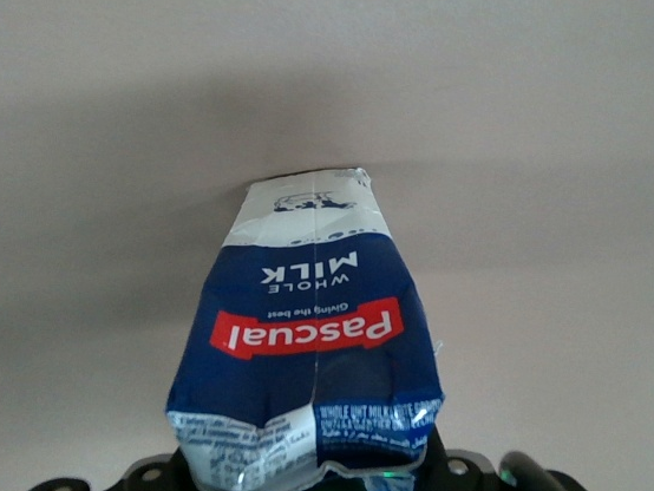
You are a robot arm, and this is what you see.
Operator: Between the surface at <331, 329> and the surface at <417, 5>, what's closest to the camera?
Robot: the surface at <331, 329>
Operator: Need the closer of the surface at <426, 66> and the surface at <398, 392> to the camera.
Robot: the surface at <398, 392>
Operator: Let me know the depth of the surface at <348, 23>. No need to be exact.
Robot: 10in
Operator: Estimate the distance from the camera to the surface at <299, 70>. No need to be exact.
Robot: 10in
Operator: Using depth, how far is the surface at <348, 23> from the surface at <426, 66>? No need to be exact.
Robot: 2in
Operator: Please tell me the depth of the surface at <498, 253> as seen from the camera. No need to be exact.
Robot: 12in
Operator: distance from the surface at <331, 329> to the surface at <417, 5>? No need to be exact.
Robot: 8in
